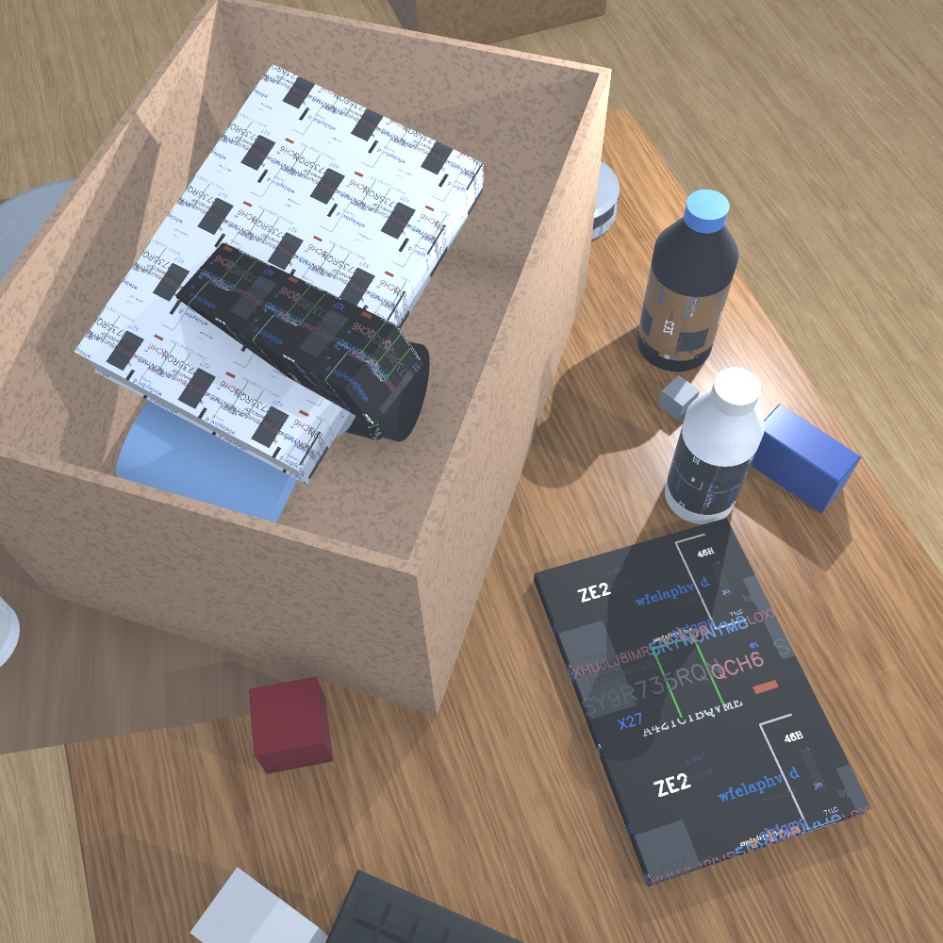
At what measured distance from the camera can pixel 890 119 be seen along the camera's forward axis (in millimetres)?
1869

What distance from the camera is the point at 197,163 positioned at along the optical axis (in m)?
0.778

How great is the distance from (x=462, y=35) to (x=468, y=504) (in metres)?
1.610

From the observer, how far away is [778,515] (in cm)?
76.6

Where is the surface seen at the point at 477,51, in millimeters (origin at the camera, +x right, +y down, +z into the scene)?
(4, -293, 712)

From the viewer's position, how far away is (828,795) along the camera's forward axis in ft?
2.122

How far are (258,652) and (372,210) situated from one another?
0.997ft

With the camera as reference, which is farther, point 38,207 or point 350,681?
point 38,207

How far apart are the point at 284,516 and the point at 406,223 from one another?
249 mm

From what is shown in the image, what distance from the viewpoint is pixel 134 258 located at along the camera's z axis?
72.7cm

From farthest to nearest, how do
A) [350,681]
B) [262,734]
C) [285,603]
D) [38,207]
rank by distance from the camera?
[38,207] > [350,681] > [262,734] > [285,603]

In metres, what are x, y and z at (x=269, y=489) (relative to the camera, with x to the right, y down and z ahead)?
(-0.130, 0.012, 0.654)

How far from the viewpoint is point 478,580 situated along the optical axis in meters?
0.716

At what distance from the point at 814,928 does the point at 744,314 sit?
48.0 cm

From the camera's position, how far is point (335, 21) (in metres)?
0.730

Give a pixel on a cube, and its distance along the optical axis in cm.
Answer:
(677, 397), 79.8 cm

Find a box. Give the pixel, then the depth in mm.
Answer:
(305, 331), 575 mm

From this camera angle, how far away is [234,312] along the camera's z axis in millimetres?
604

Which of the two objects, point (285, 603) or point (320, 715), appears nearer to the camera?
point (285, 603)
